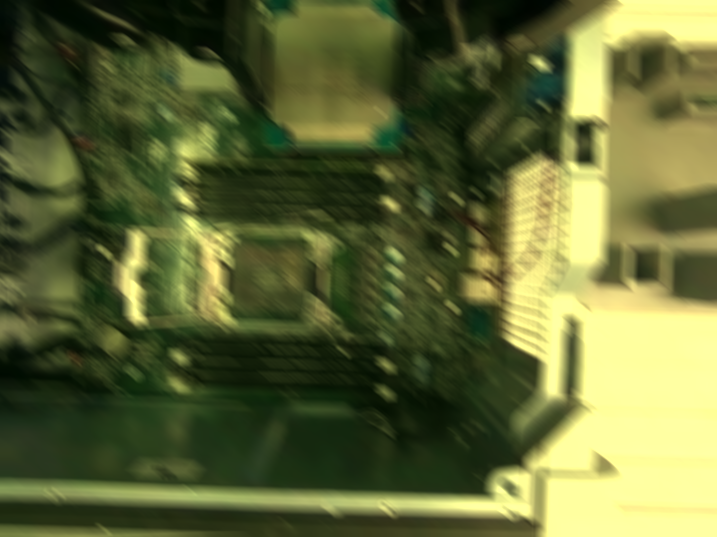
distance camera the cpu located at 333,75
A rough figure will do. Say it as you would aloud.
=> One hundred fifty-one millimetres
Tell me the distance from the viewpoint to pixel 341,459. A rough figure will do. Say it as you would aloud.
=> Two hundred thirty-seven millimetres
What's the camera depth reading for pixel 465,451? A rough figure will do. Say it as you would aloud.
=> Two hundred fifty-five millimetres
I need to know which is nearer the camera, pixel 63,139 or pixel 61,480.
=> Pixel 61,480
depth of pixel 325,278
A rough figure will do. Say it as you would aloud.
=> Three hundred thirty-eight millimetres
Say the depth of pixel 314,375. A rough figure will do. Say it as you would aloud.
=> Three hundred thirty-seven millimetres
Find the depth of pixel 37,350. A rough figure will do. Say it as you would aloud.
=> Three hundred forty-five millimetres
